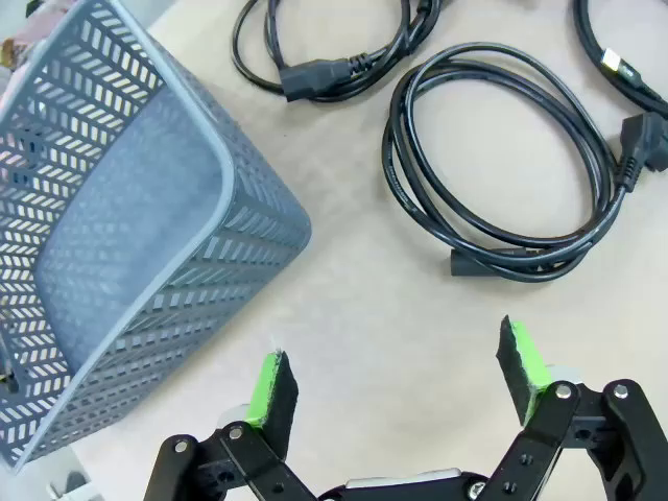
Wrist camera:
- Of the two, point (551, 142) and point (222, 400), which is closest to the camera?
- point (551, 142)
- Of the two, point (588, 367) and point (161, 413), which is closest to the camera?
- point (588, 367)
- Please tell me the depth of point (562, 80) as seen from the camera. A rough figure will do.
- 8 inches
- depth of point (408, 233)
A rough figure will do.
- 9 inches
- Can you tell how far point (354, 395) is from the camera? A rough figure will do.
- 9 inches
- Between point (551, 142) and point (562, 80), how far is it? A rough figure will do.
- 2 inches
